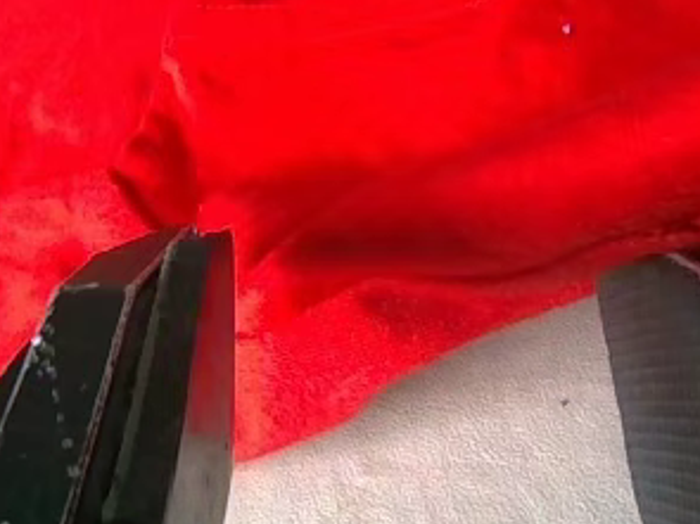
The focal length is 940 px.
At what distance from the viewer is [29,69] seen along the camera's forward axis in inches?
8.55

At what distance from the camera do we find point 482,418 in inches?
4.90

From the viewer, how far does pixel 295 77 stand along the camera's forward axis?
0.150m

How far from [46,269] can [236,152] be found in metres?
0.047

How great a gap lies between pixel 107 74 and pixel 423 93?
90 millimetres

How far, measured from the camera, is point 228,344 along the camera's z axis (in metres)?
0.086

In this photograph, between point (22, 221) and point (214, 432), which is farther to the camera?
point (22, 221)

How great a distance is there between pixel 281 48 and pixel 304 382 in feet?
0.204

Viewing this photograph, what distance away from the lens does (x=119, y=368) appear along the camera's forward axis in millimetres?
68

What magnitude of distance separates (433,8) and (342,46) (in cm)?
1.5

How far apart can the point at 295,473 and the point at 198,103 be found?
2.49 inches

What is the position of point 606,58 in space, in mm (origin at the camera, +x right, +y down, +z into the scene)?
(30, -24, 109)

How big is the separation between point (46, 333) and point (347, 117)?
0.253 feet

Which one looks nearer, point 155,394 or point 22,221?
point 155,394

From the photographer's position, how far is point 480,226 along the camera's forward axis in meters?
0.100

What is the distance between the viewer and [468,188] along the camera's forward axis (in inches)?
4.00

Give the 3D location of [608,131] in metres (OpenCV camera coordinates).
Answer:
(0.028, -0.015, 0.104)

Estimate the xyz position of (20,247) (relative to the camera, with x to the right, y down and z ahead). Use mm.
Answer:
(-64, -3, 178)

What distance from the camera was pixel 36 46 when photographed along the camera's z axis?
220 mm

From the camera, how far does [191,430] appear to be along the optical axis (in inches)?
2.62
